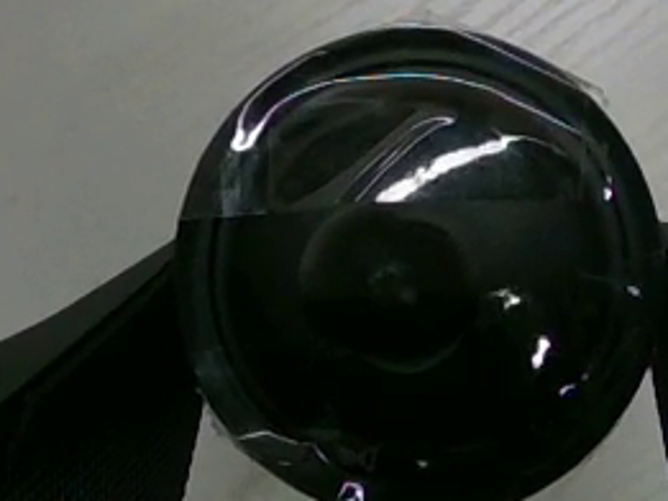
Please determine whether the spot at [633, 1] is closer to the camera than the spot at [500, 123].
No
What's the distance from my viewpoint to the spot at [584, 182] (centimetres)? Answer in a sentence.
Measured from the camera, the spot at [584, 182] is 12.1 cm away.
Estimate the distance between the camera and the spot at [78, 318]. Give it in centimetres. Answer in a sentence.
The distance between the lens and the spot at [78, 318] is 11.5 cm.
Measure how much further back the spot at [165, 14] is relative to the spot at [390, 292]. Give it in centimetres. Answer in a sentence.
The camera's distance to the spot at [165, 14] is greater than its distance to the spot at [390, 292] by 12.5 cm.
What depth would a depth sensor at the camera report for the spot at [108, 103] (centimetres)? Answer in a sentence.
From the viewpoint of this photo, the spot at [108, 103] is 24.8 cm away.
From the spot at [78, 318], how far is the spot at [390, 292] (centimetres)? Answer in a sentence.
Measured in 3D, the distance from the spot at [78, 318] to the spot at [390, 292] is 3.5 cm.
